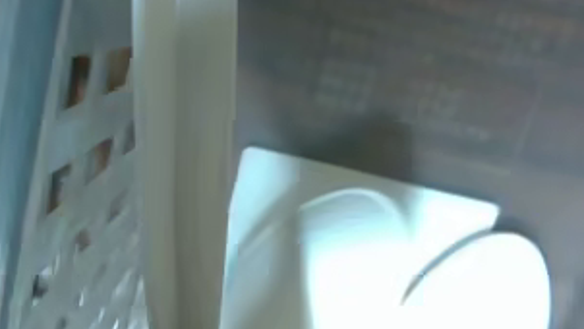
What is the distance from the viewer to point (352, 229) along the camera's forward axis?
14.7 cm

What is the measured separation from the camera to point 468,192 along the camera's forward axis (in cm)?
15.5

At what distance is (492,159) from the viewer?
0.154 meters

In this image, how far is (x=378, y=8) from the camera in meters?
0.146

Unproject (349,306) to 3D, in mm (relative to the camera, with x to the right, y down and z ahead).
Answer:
(13, 34, 151)

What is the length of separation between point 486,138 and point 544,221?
2.5cm

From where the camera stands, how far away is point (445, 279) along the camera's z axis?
0.157 meters

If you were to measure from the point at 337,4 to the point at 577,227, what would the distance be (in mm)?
76

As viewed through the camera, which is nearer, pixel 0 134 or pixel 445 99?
pixel 0 134

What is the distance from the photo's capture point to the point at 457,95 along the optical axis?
5.92 inches

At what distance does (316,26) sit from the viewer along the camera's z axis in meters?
0.146

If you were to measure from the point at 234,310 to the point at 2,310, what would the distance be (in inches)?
3.35

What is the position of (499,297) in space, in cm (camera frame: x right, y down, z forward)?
(4.8, 3.2, 15.9)

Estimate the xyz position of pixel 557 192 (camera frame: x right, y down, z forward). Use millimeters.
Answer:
(59, 7, 157)

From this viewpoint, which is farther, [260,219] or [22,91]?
[260,219]

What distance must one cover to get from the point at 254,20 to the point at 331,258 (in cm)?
5.7

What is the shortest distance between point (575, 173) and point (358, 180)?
1.90 inches

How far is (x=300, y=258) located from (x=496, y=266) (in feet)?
0.152

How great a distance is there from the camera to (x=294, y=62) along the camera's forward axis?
0.147 metres

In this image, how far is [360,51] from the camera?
0.147 m
